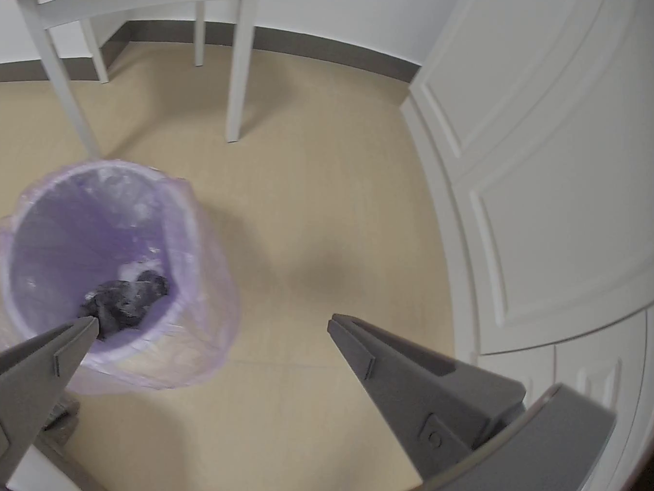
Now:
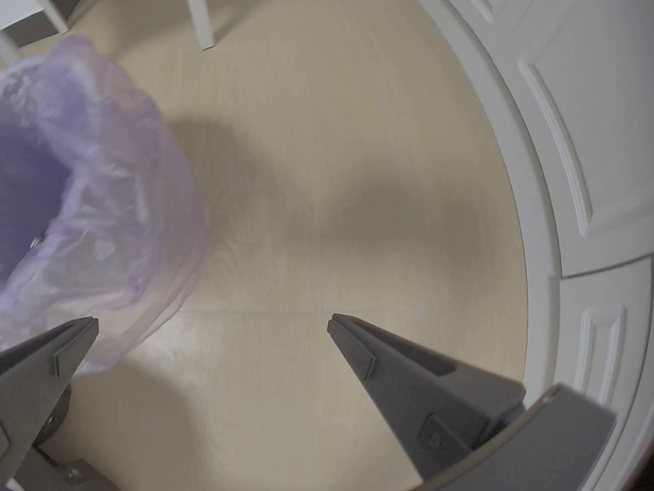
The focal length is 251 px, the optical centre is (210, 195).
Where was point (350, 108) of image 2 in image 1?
[332, 215]
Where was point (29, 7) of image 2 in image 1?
[82, 52]
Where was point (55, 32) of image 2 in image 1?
[97, 78]
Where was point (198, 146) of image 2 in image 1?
[215, 226]
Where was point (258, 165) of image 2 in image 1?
[259, 251]
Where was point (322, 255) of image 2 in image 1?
[297, 324]
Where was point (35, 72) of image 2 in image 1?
[136, 174]
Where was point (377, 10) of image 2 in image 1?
[369, 128]
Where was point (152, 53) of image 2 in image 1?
[184, 132]
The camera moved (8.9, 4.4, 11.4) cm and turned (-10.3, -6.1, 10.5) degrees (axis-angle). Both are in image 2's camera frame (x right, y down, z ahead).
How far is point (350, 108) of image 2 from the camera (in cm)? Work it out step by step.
In image 1: (332, 215)
Lens distortion: too large to triangulate
Estimated depth ≈ 38.2 cm
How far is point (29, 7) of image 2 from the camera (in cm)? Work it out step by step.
In image 1: (82, 52)
Lens distortion: too large to triangulate
Estimated depth ≈ 52.1 cm
